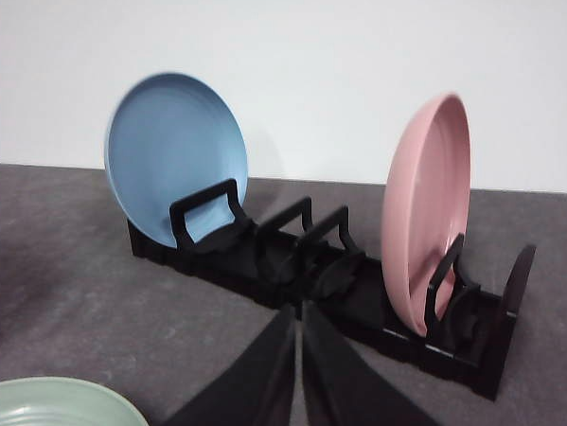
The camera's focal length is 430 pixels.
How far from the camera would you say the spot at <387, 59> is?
About 0.664 m from the camera.
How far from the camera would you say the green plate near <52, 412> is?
About 0.295 m from the camera.
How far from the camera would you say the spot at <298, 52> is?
About 0.683 m from the camera.
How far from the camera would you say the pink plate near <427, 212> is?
About 0.403 m from the camera.
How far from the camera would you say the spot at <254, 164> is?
About 0.767 m from the camera.
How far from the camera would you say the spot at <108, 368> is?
About 0.349 m from the camera.
